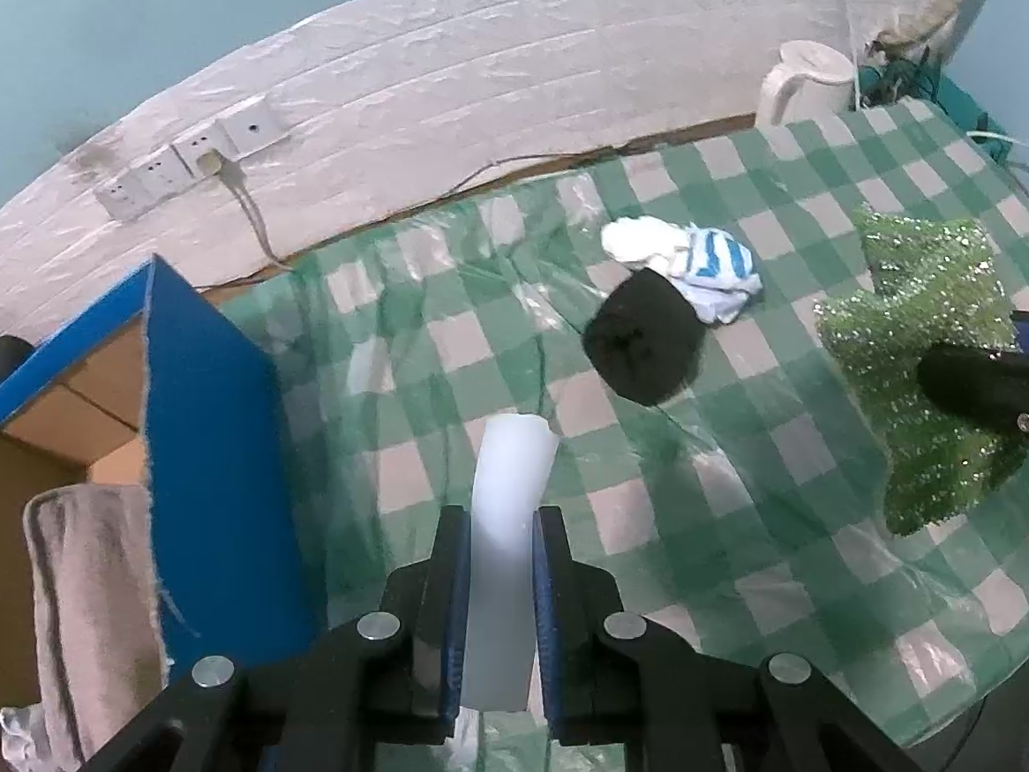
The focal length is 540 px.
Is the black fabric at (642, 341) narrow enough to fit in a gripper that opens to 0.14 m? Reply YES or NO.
YES
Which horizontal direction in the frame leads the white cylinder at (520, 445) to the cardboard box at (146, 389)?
left
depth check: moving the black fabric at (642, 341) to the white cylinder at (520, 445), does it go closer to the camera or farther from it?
closer
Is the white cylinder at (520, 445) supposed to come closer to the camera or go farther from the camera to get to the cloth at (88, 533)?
farther
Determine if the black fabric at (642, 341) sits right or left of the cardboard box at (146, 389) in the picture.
right
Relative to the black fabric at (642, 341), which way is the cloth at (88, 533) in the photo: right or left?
left
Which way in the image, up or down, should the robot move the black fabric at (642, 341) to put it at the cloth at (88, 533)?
down
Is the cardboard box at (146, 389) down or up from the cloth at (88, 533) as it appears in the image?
up
